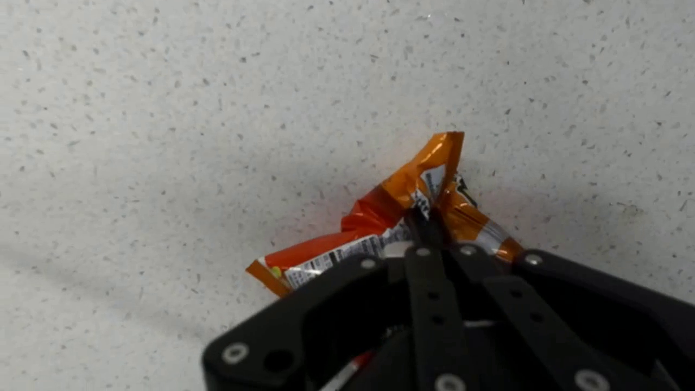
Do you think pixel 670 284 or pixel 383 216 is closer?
pixel 383 216

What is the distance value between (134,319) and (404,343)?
190mm

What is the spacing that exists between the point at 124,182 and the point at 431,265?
0.520ft

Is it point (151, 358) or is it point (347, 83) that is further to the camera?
point (151, 358)

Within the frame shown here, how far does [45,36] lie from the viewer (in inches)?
6.83

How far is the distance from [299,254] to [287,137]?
2.19 inches

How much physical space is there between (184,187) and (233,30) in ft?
0.255

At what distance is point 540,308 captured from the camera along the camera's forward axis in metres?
0.090

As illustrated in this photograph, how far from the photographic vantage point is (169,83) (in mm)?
179

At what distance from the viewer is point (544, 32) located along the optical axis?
169mm

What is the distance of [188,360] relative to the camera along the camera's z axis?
22.6cm

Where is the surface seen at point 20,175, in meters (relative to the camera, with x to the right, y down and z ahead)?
(-0.161, -0.008, 0.194)

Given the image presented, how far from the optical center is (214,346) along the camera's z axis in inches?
3.40

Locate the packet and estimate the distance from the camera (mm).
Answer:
(375, 215), 169 mm

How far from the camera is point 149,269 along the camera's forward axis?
0.208 meters

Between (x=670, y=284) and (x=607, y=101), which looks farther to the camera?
(x=670, y=284)

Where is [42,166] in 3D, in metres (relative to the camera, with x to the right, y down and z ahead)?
(-0.150, -0.012, 0.192)

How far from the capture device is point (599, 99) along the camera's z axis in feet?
0.581
